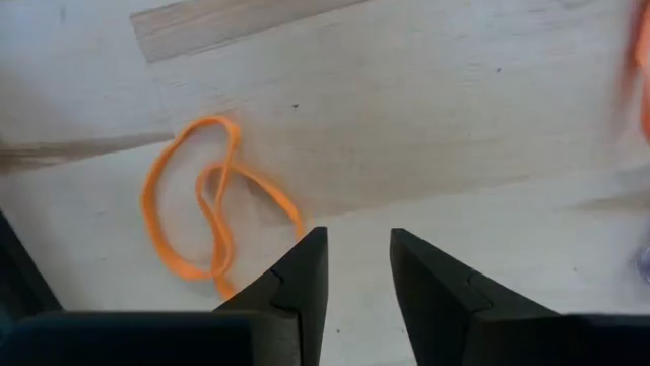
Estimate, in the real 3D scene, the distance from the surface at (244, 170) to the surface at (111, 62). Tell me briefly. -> Somewhere around 2.3 inches.
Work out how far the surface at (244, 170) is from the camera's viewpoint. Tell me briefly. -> The surface at (244, 170) sits about 5.1 inches away.
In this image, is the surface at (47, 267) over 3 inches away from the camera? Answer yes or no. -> Yes.
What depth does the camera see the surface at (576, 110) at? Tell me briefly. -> The depth is 4.7 inches.
